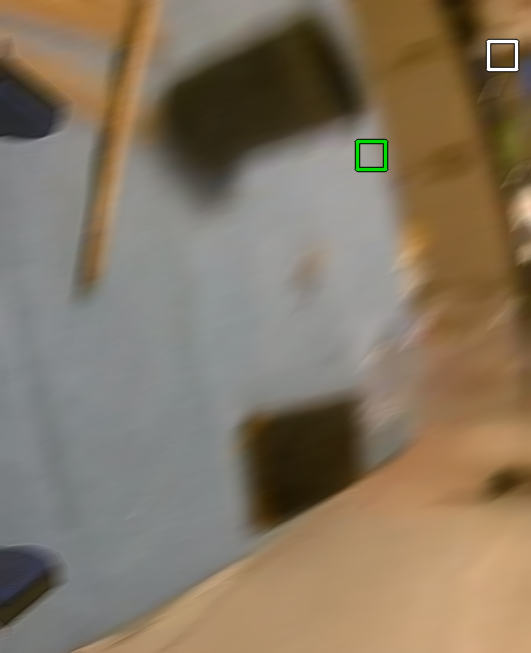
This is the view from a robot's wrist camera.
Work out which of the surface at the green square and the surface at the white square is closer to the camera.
surface at the green square
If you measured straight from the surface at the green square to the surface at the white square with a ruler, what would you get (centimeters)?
191.7
